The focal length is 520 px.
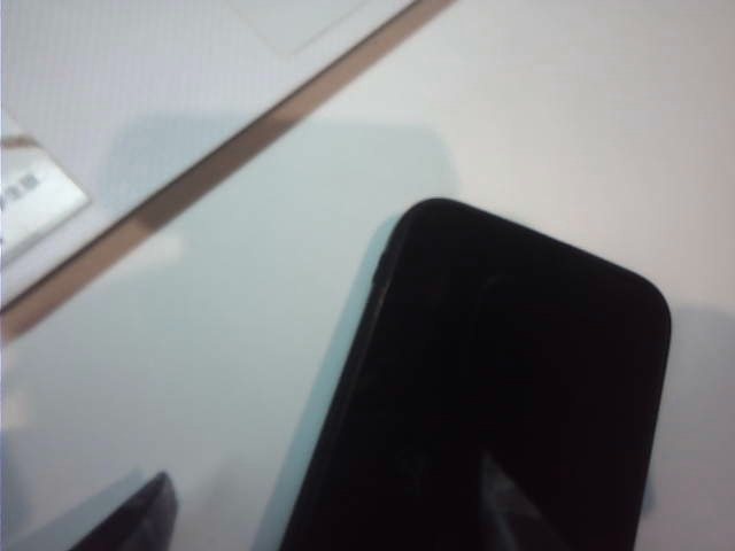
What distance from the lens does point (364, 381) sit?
12.0 cm

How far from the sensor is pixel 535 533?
0.09 meters

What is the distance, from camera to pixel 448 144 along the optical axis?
0.468 ft

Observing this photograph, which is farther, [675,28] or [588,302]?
[675,28]

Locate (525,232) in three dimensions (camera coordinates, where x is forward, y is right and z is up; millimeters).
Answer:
(136, 39, 12)

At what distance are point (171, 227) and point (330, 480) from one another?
0.07 metres

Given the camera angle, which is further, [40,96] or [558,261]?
[558,261]

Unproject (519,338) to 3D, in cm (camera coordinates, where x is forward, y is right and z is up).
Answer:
(13.0, 3.6, -1.5)

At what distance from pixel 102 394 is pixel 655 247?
0.15 metres

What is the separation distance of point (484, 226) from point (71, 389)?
0.336 feet

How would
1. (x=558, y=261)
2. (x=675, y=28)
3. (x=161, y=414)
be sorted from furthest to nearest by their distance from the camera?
(x=675, y=28) > (x=558, y=261) > (x=161, y=414)

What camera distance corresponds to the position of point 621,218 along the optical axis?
0.497 ft

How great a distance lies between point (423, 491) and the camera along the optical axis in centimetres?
11.9

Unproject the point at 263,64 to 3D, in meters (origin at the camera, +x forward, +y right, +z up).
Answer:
(0.129, -0.028, 0.052)

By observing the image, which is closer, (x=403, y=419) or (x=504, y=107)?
(x=403, y=419)

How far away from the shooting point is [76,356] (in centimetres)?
11.4

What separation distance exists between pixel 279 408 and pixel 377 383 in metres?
0.02

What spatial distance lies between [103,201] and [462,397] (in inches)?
3.65

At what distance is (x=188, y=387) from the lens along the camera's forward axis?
0.387 feet

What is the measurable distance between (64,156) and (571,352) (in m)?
0.13

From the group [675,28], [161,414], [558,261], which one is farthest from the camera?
[675,28]

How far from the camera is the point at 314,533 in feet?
0.37

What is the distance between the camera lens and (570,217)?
0.15 metres
